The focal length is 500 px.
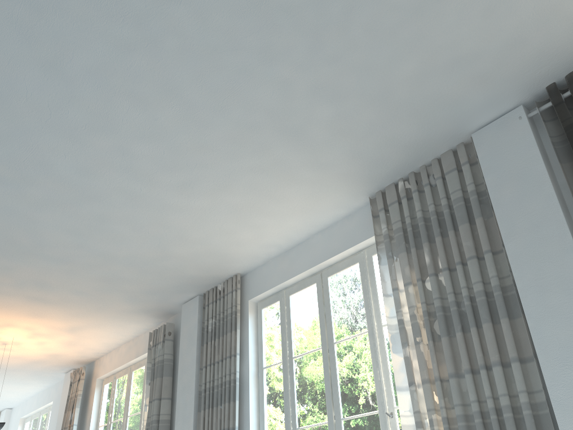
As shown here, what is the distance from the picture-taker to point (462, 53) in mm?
2885

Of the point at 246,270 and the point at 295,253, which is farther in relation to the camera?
the point at 246,270

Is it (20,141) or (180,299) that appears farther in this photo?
(180,299)

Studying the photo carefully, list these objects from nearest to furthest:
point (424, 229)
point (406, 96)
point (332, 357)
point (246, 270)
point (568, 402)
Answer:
point (568, 402)
point (406, 96)
point (424, 229)
point (332, 357)
point (246, 270)

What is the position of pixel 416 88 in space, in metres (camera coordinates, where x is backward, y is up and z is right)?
(-3.11, 0.78, 0.81)

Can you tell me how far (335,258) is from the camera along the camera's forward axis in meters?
4.43

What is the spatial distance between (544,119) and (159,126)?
248 centimetres

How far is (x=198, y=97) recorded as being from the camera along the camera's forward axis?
3085 mm

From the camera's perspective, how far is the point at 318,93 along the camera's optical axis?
3.11 meters

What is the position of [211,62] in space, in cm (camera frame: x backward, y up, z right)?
(-286, 87, -43)

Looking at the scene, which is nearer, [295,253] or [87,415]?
[295,253]

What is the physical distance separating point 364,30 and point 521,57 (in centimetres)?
98

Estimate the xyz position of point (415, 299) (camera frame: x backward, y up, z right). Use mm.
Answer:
(-3491, -594, 901)

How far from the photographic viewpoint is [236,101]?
10.3 ft

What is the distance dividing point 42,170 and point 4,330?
399cm

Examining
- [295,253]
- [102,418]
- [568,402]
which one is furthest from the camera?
[102,418]

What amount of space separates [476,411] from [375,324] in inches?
44.9

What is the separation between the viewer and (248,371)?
4839mm

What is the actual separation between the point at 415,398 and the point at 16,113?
3107 millimetres

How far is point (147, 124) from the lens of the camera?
3279 millimetres

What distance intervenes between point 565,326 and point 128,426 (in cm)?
583

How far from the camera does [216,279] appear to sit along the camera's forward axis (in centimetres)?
547

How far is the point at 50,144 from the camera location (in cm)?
340
